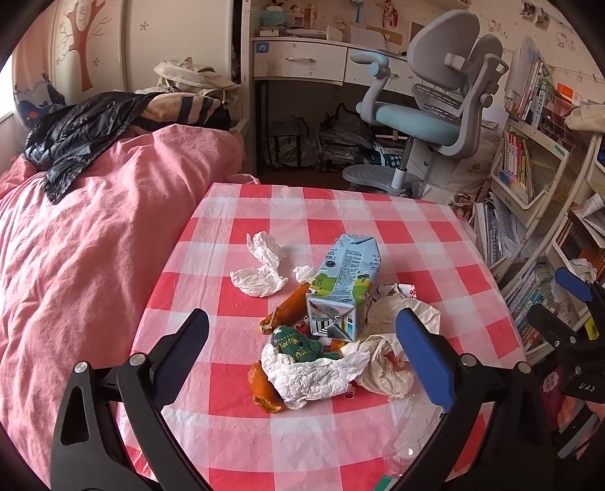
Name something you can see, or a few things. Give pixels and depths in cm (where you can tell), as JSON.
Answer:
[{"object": "crumpled white tissue", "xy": [314, 374], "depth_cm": 16.5}, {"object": "red-and-white checked tablecloth", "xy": [397, 227], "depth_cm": 35.7}, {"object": "pink-covered bed", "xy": [76, 246]}, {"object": "creased paper wrapper", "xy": [393, 363], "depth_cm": 17.8}, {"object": "pale blue milk carton", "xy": [342, 287], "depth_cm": 21.0}, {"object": "grey-and-blue desk chair", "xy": [431, 110], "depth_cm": 54.4}]

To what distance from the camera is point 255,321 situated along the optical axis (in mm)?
229

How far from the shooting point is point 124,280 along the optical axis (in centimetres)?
21.8

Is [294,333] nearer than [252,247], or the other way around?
[294,333]

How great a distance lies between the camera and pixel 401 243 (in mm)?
330

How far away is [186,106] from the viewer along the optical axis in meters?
0.49

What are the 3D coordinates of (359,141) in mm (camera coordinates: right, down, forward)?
(363, -643, 1306)

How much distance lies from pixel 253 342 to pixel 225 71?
3.333ft

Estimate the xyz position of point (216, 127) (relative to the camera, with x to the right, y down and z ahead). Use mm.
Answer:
(-264, -374, 631)

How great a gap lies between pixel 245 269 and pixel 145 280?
13.1 centimetres

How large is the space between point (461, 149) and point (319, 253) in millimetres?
564

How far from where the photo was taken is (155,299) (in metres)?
0.23

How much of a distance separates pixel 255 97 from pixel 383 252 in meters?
1.03

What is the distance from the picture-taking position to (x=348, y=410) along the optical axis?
168mm

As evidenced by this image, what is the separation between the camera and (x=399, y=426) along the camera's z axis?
153 millimetres

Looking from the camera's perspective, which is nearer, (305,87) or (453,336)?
(453,336)

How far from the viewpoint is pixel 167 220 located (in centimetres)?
30.8

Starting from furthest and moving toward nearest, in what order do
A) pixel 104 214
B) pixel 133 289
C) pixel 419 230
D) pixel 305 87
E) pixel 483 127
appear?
pixel 305 87 → pixel 483 127 → pixel 419 230 → pixel 104 214 → pixel 133 289
